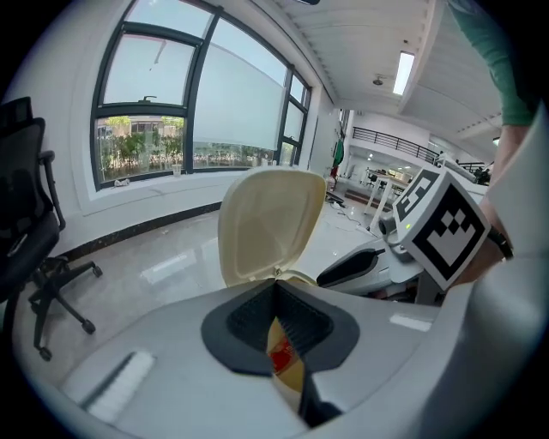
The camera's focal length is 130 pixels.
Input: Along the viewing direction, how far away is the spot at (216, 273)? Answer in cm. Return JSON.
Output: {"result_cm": 70.7}
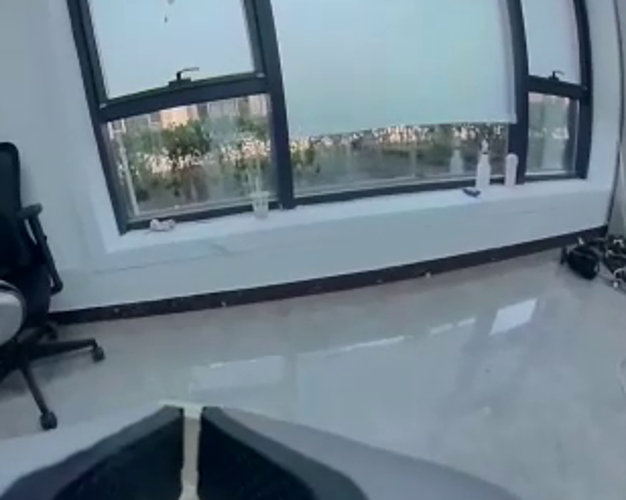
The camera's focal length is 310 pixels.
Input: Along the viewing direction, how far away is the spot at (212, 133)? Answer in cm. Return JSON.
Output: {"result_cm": 149.0}
